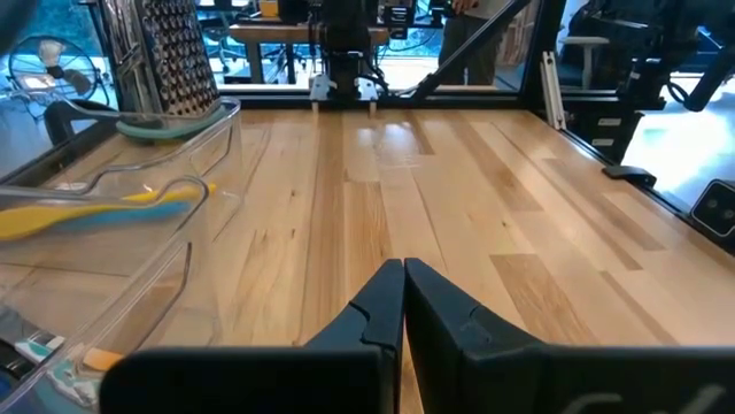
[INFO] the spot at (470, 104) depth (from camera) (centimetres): 71.2
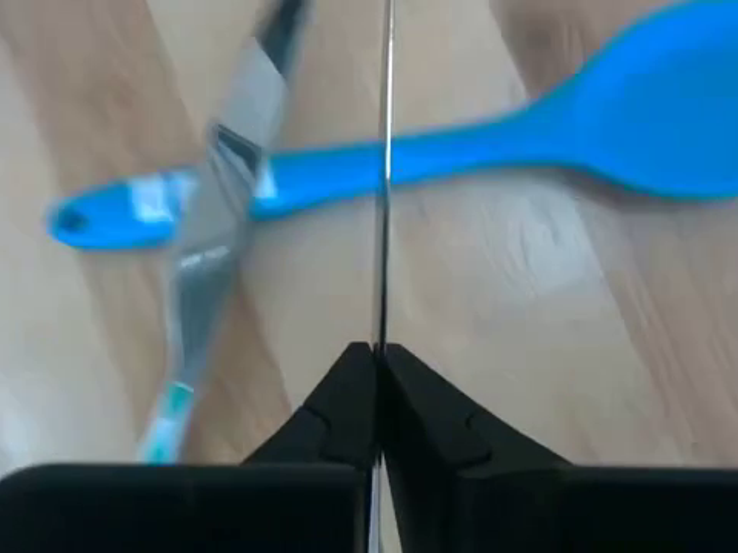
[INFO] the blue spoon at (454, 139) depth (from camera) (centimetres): 12.0
